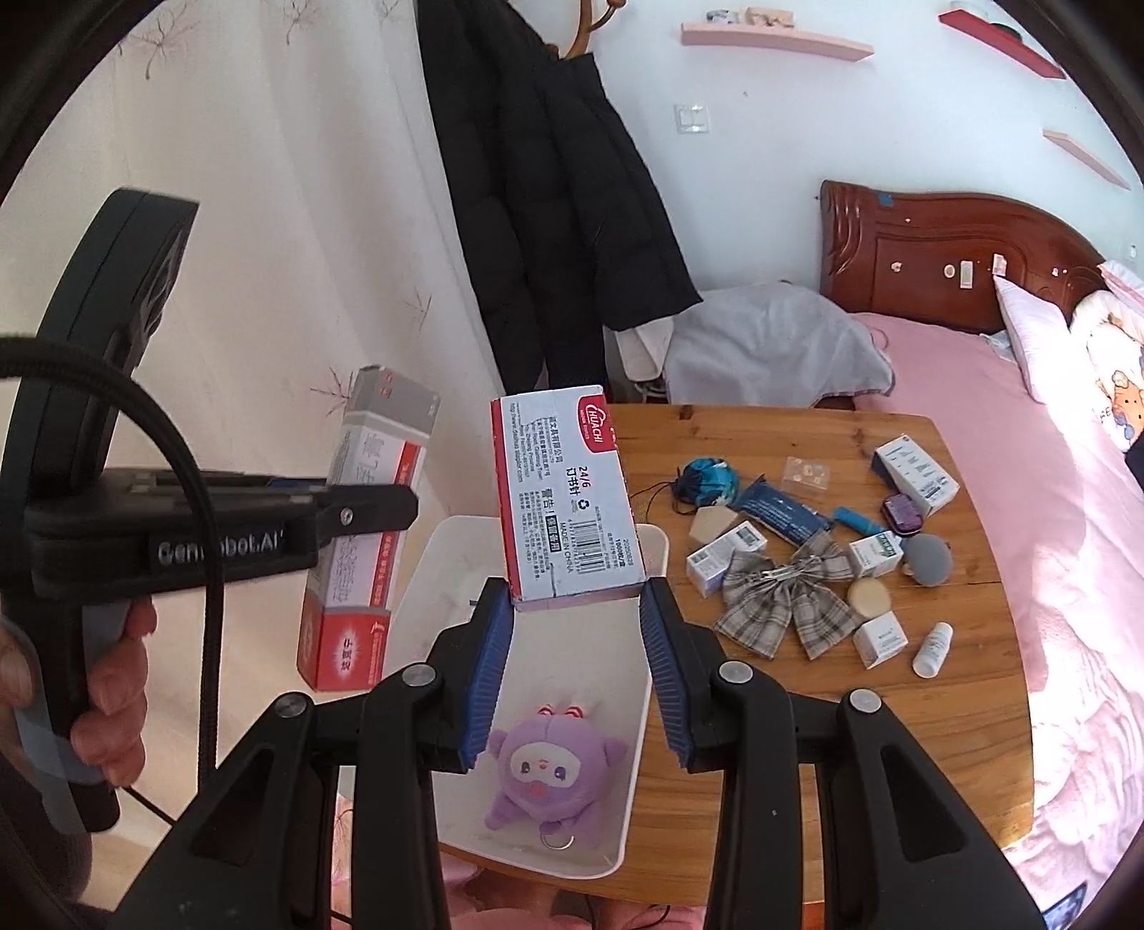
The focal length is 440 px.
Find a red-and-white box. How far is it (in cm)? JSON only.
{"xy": [565, 511], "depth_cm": 11.8}
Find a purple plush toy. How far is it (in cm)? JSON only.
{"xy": [554, 763], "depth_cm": 26.6}
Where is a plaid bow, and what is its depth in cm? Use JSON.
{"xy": [764, 592], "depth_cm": 38.2}
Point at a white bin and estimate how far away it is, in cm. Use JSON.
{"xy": [581, 657], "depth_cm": 37.6}
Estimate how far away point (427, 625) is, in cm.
40.2
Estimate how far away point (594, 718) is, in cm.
32.7
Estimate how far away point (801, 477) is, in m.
0.461
